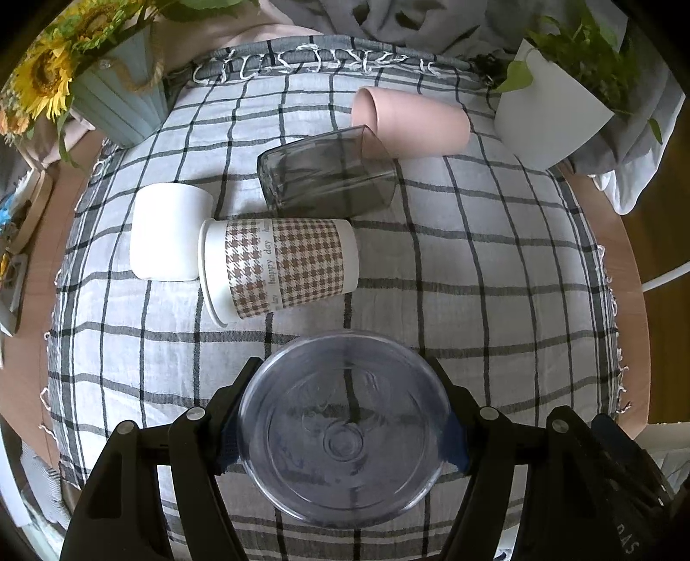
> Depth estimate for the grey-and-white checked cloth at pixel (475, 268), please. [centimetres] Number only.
21.1
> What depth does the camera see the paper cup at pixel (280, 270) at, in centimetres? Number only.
14.4
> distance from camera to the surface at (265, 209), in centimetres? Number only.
21.7
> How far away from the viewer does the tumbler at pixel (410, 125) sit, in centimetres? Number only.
18.7
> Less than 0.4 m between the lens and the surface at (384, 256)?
yes
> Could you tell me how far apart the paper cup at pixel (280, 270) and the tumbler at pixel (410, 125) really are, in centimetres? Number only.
16.4
